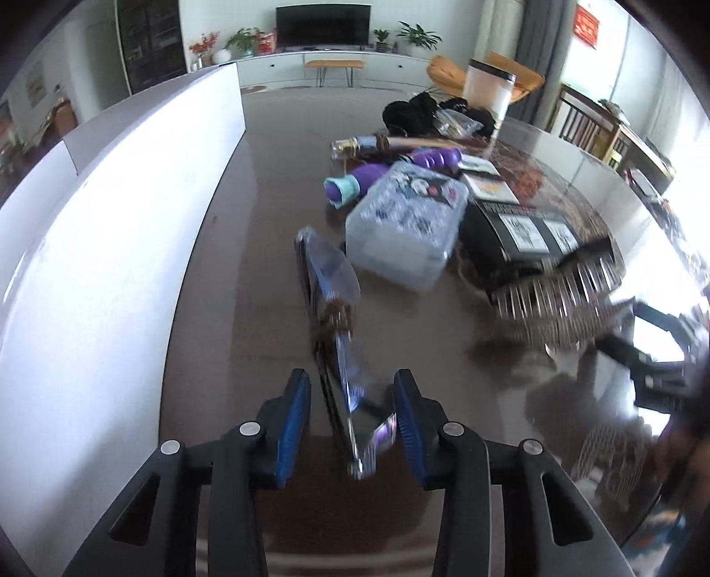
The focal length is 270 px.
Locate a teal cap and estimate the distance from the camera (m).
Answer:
(355, 184), 0.182 m

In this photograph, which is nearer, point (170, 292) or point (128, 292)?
point (128, 292)

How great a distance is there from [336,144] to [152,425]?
0.255 metres

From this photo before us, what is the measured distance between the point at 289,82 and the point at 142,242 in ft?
9.106

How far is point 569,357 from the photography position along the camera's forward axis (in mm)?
138

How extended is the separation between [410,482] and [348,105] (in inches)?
17.91

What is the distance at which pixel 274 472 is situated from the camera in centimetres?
6.2

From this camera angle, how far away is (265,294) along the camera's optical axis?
0.153 meters

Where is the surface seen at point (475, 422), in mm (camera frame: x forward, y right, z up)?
(119, 65, -58)

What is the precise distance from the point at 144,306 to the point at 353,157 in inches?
8.53

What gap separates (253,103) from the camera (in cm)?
35.6

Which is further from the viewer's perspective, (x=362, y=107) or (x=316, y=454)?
(x=362, y=107)

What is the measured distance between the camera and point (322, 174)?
0.721ft

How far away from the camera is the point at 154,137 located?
3.89 inches

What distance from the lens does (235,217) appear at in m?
0.187

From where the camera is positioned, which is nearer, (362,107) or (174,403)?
(174,403)

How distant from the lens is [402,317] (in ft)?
0.488

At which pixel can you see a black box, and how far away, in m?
[524, 240], 0.141 m

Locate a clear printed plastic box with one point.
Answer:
(406,222)

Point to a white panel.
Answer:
(111,213)

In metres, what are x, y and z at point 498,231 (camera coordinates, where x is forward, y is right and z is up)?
(0.142, 0.091, 0.046)
